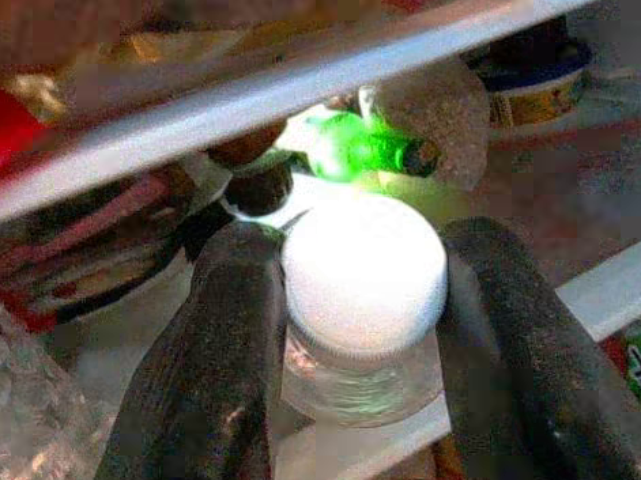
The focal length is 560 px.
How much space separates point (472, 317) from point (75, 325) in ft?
1.300

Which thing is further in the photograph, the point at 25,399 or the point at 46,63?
the point at 25,399

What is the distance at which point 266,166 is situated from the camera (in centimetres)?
48.3

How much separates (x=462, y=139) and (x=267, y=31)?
33.0cm

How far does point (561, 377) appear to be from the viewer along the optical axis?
62 millimetres

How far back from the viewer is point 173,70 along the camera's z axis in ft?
0.461

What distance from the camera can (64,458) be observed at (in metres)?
0.151

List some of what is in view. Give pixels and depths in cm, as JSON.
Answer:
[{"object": "round tub", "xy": [532, 94], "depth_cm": 49.4}, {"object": "white cap", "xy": [364, 276], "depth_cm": 9.1}, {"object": "green bottle", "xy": [358, 150], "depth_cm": 49.6}]

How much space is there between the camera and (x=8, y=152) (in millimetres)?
128

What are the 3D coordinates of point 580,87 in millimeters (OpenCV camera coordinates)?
(244, -143, 514)

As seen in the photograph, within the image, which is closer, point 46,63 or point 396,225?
point 396,225

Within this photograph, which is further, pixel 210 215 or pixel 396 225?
pixel 210 215

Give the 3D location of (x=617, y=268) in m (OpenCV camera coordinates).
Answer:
(0.163, 0.016, 0.304)

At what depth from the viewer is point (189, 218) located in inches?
16.46

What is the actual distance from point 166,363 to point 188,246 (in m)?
0.364

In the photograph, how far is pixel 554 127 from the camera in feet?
1.612

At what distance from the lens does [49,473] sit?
5.82 inches

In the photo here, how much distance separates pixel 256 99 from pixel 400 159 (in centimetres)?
31.4
